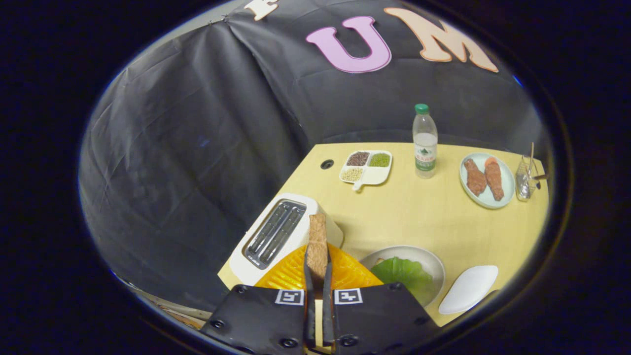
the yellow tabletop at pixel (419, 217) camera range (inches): 12.4
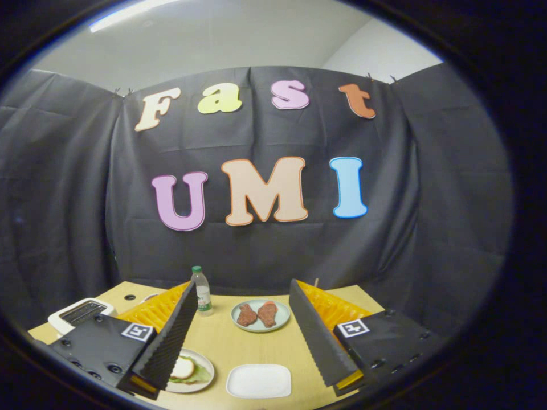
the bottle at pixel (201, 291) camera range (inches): 20.5
